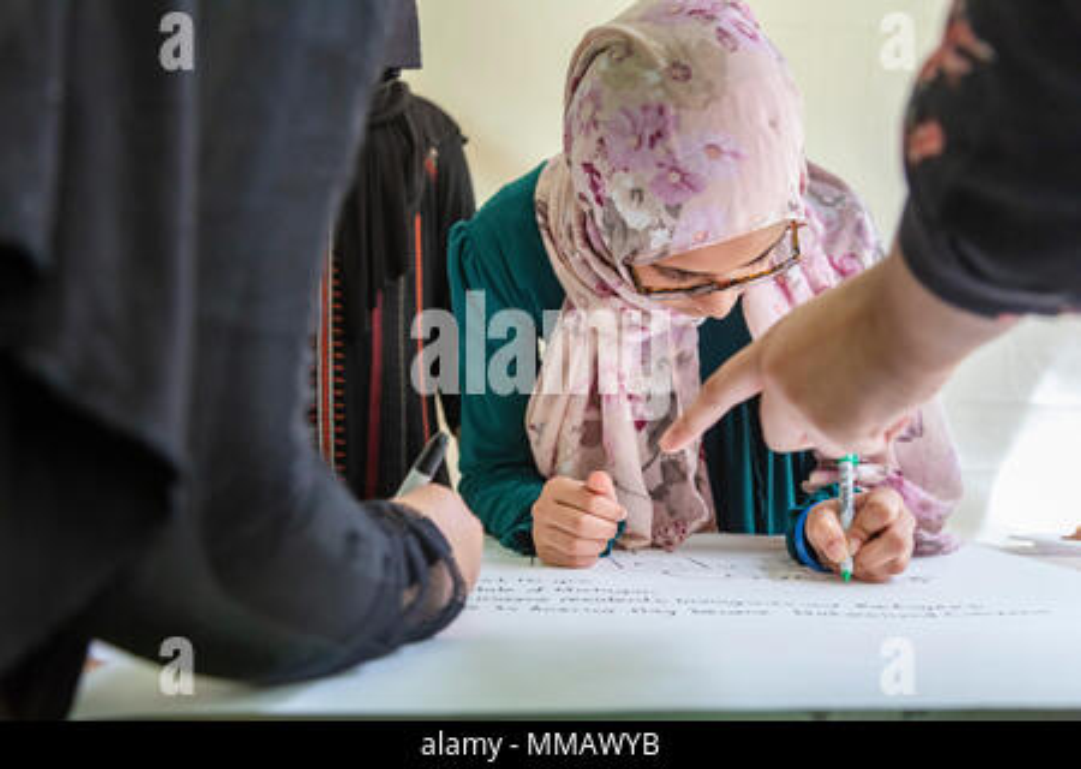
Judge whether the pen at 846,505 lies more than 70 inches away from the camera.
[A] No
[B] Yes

A

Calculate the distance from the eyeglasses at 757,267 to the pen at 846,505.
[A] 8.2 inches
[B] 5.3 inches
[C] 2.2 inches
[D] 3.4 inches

A

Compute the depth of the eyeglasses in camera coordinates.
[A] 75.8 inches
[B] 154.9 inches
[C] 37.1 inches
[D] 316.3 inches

C

